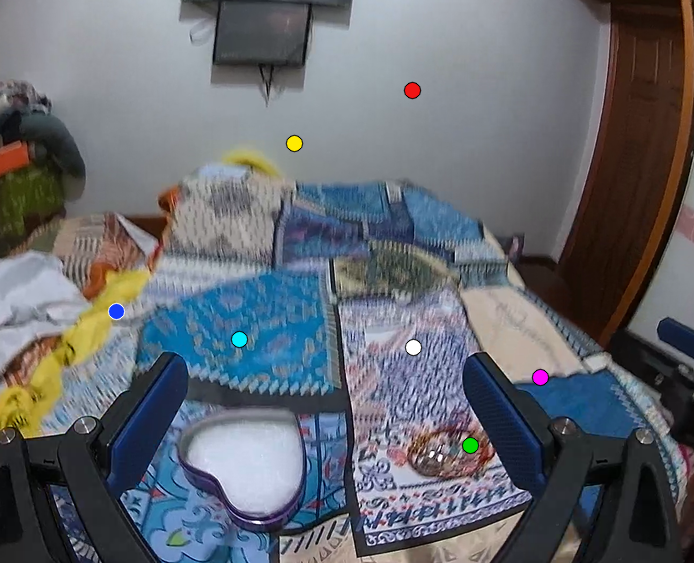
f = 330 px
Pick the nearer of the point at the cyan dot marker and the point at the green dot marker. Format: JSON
{"answer": "point at the green dot marker"}
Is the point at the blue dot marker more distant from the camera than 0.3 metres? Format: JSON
{"answer": true}
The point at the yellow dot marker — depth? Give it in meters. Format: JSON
{"answer_m": 1.395}
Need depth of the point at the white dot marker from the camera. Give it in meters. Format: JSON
{"answer_m": 0.336}
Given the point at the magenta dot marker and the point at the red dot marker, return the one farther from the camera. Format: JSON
{"answer": "point at the red dot marker"}
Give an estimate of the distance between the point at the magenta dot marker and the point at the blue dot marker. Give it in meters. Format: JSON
{"answer_m": 0.568}
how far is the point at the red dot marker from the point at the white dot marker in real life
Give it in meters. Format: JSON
{"answer_m": 1.412}
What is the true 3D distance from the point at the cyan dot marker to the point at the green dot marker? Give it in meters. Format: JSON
{"answer_m": 0.257}
